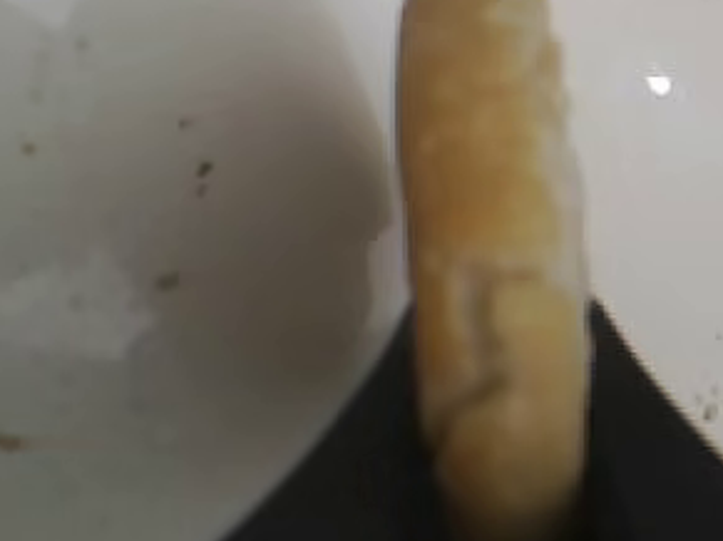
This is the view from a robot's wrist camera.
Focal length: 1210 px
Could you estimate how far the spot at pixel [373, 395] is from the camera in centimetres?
9.8 centimetres.
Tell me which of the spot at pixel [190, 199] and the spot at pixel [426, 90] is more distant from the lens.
The spot at pixel [190, 199].
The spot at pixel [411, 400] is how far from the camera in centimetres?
9.7 centimetres.
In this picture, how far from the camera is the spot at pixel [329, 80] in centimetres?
18.4 centimetres.
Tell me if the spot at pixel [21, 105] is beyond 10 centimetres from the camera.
Yep.
